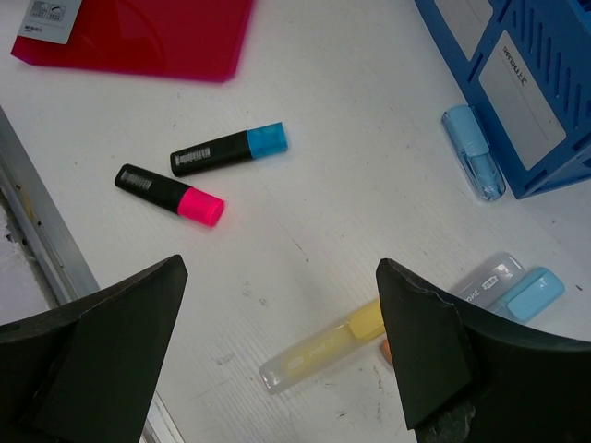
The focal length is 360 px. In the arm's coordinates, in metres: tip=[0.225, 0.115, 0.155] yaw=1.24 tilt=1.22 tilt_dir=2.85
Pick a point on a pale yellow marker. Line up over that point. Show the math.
Pale yellow marker: pixel (320, 350)
Spot straight below the gripper: (306, 306)
Gap right in the picture: about 0.011 m
Gap up in the picture: about -0.032 m
Picture right, in the arm's axes = (cos(yaw), sin(yaw)) = (cos(1.24), sin(1.24)) = (0.325, 0.946)
Picture up, in the arm's axes = (-sin(yaw), cos(yaw)) = (-0.946, 0.325)
Move = gap right * picture right + gap up * picture up = 0.011 * (0.325, 0.946) + (-0.032) * (-0.946, 0.325) = (0.034, 0.000) m
Goal = tip + move = (0.225, 0.115) + (0.034, 0.000) = (0.259, 0.115) m
Length of the move = sqrt(0.034^2 + 0.000^2) = 0.034 m
Lined up before the move (within 0.02 m)? 0.034 >= 0.02, so no
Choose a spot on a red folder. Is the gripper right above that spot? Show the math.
Red folder: pixel (179, 39)
Spot straight below the gripper: (306, 306)
Gap right in the picture: about -0.130 m
Gap up in the picture: about 0.270 m
Picture right, in the arm's axes = (cos(yaw), sin(yaw)) = (cos(1.24), sin(1.24)) = (0.325, 0.946)
Picture up, in the arm's axes = (-sin(yaw), cos(yaw)) = (-0.946, 0.325)
Move = gap right * picture right + gap up * picture up = -0.130 * (0.325, 0.946) + 0.270 * (-0.946, 0.325) = (-0.298, -0.035) m
Goal = tip + move = (0.225, 0.115) + (-0.298, -0.035) = (-0.073, 0.080) m
Length of the move = sqrt((-0.298)^2 + (-0.035)^2) = 0.300 m
Lined up (within 0.02 m)? 0.300 >= 0.02, so no
